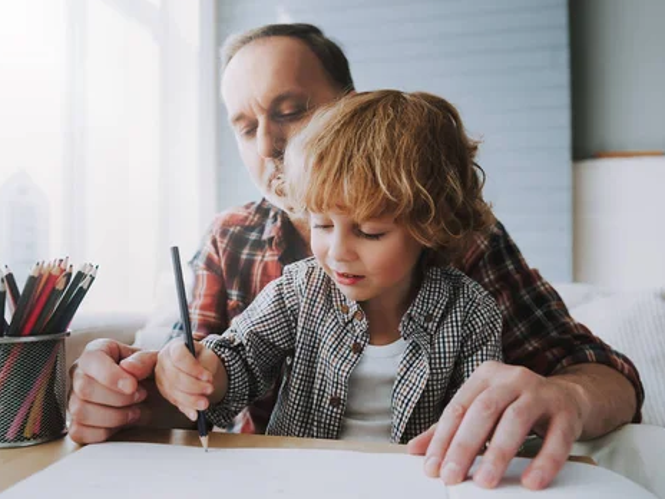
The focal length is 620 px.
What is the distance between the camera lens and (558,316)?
0.90m

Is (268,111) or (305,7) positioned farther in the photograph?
(305,7)

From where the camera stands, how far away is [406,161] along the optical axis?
0.77 meters

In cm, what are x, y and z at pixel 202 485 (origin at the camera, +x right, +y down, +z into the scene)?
(-10, 18, 46)

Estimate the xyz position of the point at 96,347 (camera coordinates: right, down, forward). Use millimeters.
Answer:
(-247, 103, 642)

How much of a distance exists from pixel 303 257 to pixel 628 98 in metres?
2.13

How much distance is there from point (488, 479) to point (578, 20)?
8.75 ft

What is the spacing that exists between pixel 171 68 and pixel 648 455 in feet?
8.59

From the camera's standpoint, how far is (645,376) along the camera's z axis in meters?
1.17

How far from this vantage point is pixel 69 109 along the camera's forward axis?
2.16 meters

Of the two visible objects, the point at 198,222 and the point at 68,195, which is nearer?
the point at 68,195

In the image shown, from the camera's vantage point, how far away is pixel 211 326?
974 mm

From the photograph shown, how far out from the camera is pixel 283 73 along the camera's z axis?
122 centimetres

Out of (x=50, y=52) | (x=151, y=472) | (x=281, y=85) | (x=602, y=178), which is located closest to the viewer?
(x=151, y=472)

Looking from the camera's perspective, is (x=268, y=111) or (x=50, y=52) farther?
(x=50, y=52)

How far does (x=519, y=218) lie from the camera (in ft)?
8.54

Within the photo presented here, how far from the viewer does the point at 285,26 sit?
50.2 inches

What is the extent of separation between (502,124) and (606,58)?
20.8 inches

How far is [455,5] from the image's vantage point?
2.68 meters

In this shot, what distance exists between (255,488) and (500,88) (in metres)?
2.46

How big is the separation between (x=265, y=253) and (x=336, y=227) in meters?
0.37

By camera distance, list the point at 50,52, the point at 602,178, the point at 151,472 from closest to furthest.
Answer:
1. the point at 151,472
2. the point at 50,52
3. the point at 602,178

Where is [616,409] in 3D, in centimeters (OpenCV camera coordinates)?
(31, 18, 69)
